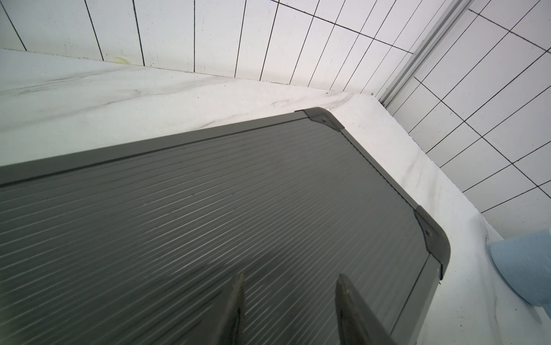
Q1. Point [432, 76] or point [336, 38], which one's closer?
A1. Point [336, 38], I think.

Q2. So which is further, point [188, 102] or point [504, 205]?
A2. That would be point [504, 205].

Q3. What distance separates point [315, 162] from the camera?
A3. About 0.233 m.

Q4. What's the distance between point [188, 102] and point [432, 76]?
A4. Looks like 0.652 m.

